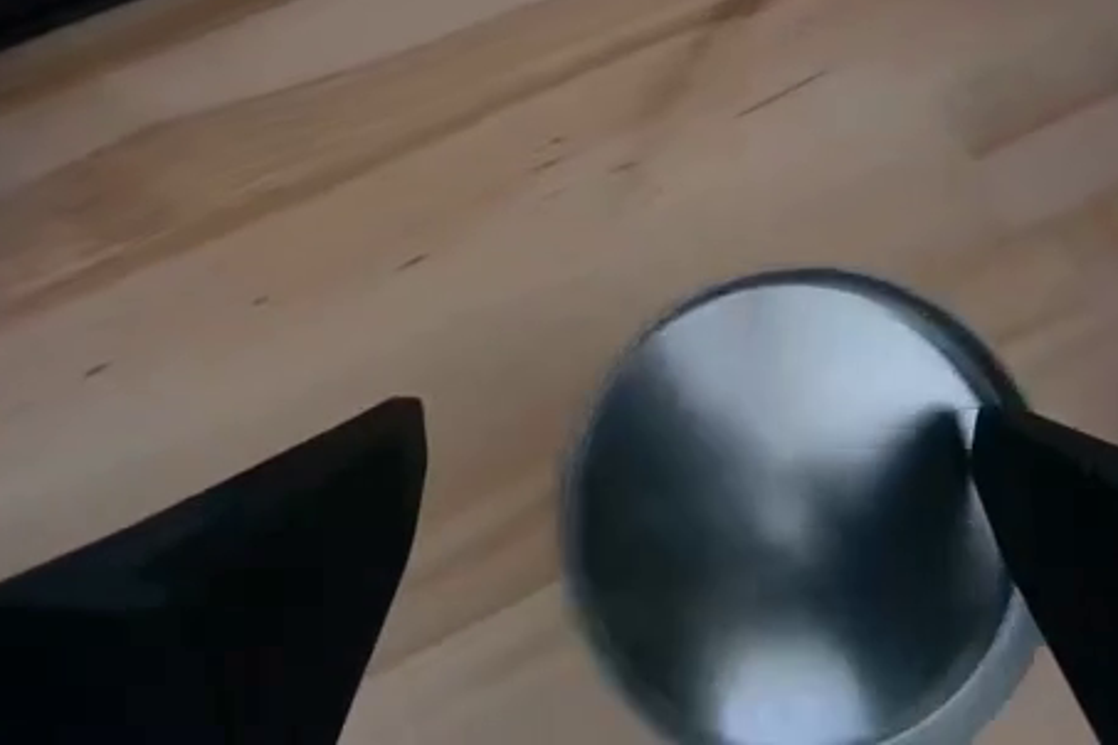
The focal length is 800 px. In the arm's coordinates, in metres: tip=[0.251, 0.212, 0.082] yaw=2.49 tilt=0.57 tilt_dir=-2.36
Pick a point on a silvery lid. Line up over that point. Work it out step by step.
Silvery lid: pixel (800, 484)
Where the gripper would land: (718, 447)
Offset right in the image ≈ 0.011 m
Offset up in the image ≈ -0.005 m
Image right, in the arm's axes = (cos(yaw), sin(yaw)) = (cos(2.49), sin(2.49)) = (-0.795, 0.606)
Image up, in the arm's axes = (-sin(yaw), cos(yaw)) = (-0.606, -0.795)
Move = offset right × image right + offset up × image up = 0.011 × (-0.795, 0.606) + (-0.005) × (-0.606, -0.795) = (-0.006, 0.011) m
New position = tip + move = (0.251, 0.212) + (-0.006, 0.011) = (0.245, 0.223) m
Distance to move = √((-0.006)² + 0.011²) = 0.013 m
Lined up already (within 0.02 m)? 0.013 < 0.02, so yes
